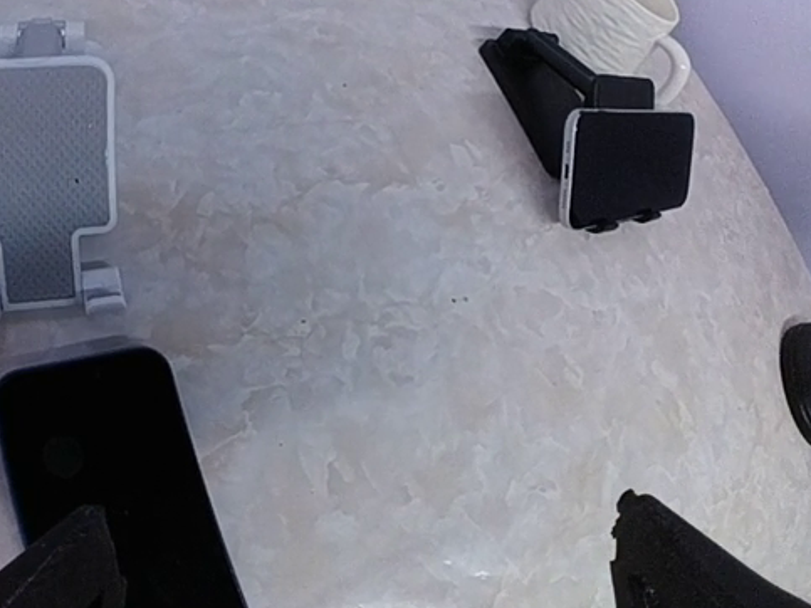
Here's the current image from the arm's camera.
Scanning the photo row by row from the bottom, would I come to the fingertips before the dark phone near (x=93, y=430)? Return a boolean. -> true
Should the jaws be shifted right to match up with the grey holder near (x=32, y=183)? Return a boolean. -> false
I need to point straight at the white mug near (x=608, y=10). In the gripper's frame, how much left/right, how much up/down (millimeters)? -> 184 right, 74 up
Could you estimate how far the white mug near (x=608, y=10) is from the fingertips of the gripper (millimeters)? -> 409
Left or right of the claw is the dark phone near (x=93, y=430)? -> left
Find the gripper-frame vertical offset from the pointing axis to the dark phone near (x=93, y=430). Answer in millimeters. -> 58 down
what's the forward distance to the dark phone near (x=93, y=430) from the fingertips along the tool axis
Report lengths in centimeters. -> 8
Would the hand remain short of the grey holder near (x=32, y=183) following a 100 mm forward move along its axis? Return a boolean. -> true
